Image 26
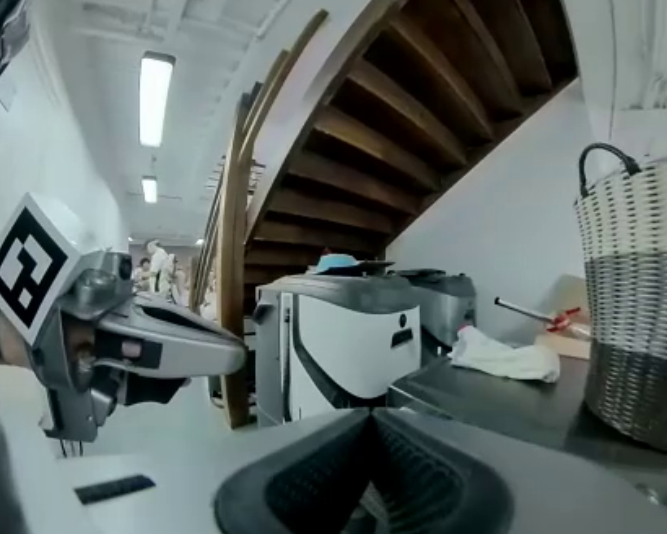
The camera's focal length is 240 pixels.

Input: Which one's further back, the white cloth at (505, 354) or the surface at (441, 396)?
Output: The white cloth at (505, 354).
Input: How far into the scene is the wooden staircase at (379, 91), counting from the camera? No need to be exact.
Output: 1.03 m.
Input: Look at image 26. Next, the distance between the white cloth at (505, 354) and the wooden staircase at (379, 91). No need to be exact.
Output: 1.21 m.
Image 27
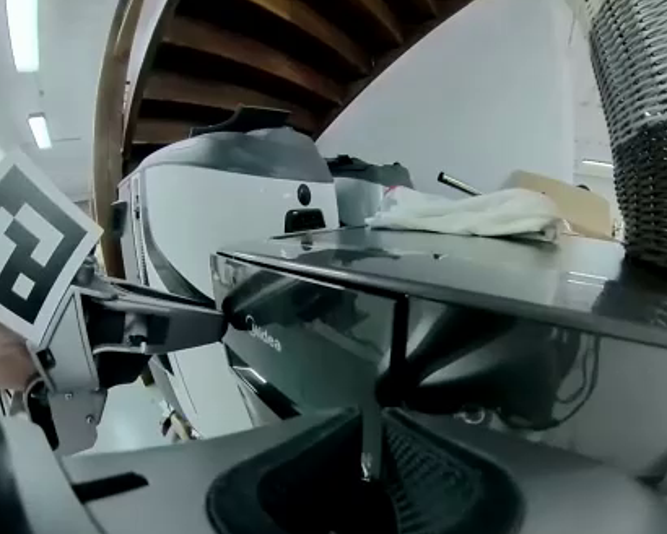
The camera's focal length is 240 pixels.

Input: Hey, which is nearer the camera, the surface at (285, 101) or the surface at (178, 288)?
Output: The surface at (178, 288).
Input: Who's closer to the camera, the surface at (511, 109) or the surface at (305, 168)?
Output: The surface at (305, 168).
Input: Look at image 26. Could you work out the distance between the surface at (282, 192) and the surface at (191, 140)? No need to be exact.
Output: 1.96 m.
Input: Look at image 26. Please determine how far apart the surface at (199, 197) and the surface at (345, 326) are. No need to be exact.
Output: 4.40 m.
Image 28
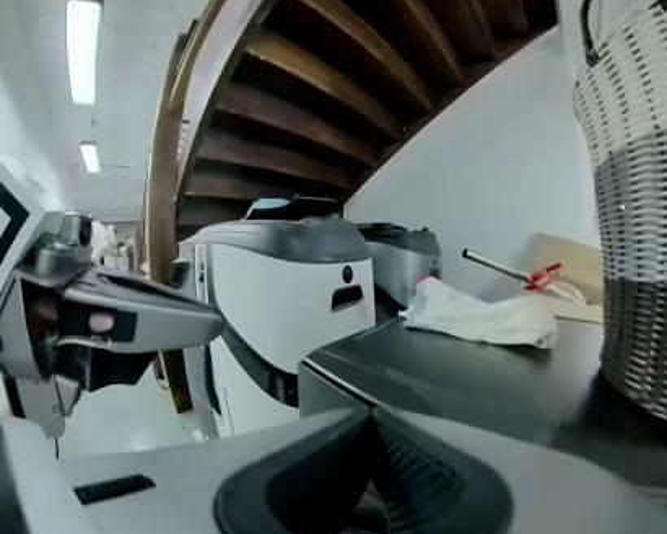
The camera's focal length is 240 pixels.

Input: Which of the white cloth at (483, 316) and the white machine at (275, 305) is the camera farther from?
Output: The white machine.
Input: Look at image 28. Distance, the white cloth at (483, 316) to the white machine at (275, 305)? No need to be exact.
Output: 0.46 m.
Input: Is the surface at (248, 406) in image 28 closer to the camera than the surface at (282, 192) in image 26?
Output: Yes.
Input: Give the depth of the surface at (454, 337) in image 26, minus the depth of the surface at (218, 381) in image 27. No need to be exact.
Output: 0.73 m.
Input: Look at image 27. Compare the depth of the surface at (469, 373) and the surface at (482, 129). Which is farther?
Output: The surface at (482, 129).
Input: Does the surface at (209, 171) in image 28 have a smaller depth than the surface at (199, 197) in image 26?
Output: Yes.
